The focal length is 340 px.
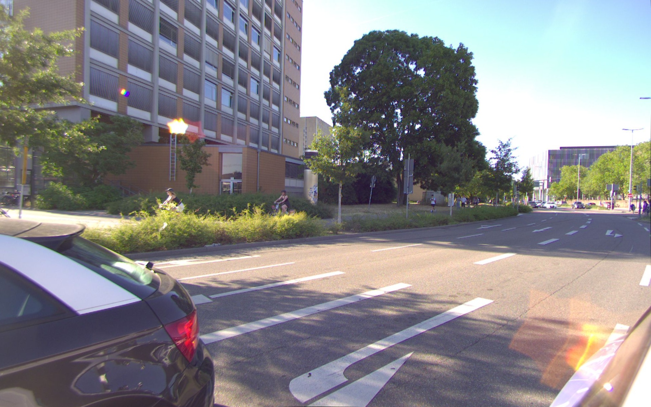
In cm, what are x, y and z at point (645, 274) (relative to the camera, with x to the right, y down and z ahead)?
(670, 148, 696)

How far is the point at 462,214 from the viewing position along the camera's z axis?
23.8 meters

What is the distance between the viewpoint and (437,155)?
31.9 m

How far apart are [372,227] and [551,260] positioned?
8.08 m

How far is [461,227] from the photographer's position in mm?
18963

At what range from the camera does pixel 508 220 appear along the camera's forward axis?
25.1m

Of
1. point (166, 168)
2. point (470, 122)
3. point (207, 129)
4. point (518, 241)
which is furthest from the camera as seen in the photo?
point (207, 129)

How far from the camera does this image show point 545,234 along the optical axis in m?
15.3

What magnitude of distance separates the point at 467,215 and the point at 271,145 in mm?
37973

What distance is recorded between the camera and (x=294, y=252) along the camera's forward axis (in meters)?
9.52

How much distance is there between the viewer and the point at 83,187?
24365 millimetres

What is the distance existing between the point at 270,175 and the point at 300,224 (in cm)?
1774

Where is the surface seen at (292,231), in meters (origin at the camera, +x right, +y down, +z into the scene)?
(-1.04, 1.11, 12.06)

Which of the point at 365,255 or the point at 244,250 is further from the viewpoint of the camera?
the point at 244,250

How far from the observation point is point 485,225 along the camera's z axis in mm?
21109

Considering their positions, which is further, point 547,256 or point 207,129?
point 207,129

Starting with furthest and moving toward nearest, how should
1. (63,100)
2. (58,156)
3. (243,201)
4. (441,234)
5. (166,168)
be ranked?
1. (166,168)
2. (58,156)
3. (243,201)
4. (441,234)
5. (63,100)

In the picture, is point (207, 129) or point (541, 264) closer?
point (541, 264)

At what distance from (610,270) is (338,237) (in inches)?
321

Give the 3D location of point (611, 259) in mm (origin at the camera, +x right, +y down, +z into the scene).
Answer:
(7401, 1476, 8575)

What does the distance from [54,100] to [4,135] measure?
2.02m

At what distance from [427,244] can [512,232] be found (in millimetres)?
7251

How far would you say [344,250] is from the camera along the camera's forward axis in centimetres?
996
